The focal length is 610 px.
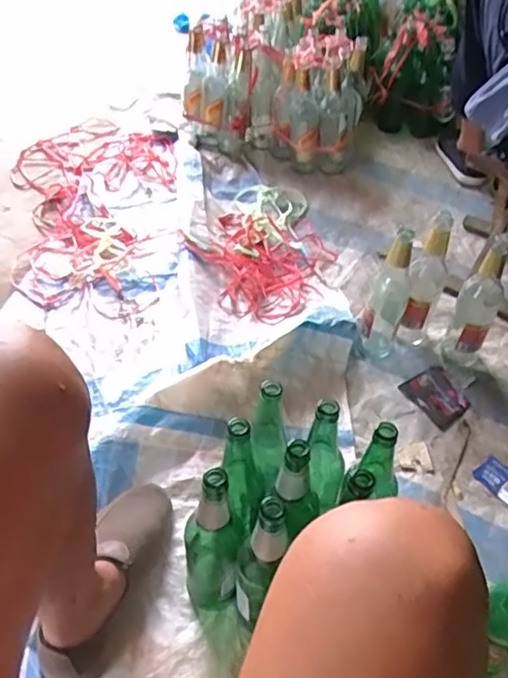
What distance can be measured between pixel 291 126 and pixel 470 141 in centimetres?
47.1

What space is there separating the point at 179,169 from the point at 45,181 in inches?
14.65

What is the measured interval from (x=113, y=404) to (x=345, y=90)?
103.8 cm

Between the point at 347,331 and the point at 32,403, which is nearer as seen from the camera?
the point at 32,403

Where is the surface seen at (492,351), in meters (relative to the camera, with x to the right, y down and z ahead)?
(0.466, 0.025, 1.194)

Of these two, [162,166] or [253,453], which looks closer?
[253,453]

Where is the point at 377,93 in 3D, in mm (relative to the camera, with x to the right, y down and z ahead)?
(367, -727, 1834)

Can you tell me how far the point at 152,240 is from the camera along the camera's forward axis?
4.450ft

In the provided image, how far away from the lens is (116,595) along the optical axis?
720 mm

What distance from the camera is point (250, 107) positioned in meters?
1.649

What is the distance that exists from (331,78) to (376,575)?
4.910ft

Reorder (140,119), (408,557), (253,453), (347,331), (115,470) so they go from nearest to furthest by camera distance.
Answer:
(408,557) → (253,453) → (115,470) → (347,331) → (140,119)

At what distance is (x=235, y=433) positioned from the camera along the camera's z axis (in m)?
0.681

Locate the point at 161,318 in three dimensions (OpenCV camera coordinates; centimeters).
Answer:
(-18.2, -4.1, 121.1)

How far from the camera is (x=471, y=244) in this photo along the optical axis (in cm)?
148.4

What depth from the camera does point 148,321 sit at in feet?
3.970

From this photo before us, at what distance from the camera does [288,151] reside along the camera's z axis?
167.0cm

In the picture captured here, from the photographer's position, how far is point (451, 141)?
5.918 feet

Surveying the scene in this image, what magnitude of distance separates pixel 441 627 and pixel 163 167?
150.1 centimetres

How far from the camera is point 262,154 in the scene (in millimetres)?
1775

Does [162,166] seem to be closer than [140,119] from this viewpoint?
Yes

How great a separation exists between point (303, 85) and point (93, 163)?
59.2cm

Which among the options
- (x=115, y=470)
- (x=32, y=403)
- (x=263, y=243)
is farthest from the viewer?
(x=263, y=243)
